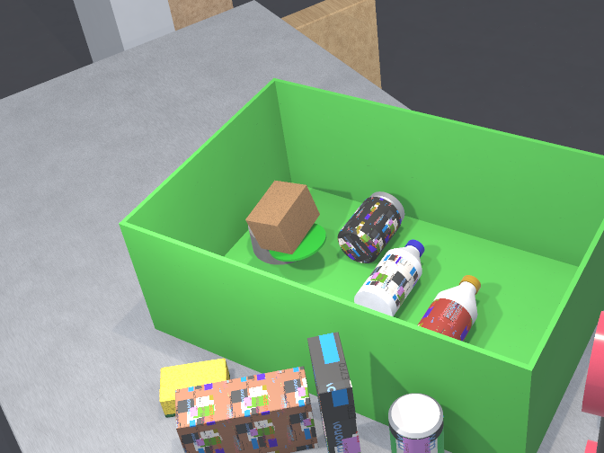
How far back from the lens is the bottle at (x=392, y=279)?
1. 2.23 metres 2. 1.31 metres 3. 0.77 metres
2

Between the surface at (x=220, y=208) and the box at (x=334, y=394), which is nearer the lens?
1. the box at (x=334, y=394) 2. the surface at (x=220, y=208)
1

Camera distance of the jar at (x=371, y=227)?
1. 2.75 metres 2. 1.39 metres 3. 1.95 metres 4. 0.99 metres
2

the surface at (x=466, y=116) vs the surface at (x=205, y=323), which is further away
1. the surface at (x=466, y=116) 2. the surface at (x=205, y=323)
1

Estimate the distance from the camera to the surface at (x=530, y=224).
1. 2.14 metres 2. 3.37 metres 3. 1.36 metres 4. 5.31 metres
3

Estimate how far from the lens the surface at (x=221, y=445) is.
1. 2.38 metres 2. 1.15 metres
2

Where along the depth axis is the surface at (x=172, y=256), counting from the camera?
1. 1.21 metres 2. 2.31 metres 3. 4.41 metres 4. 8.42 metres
1

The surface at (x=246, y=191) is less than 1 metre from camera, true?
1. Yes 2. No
2

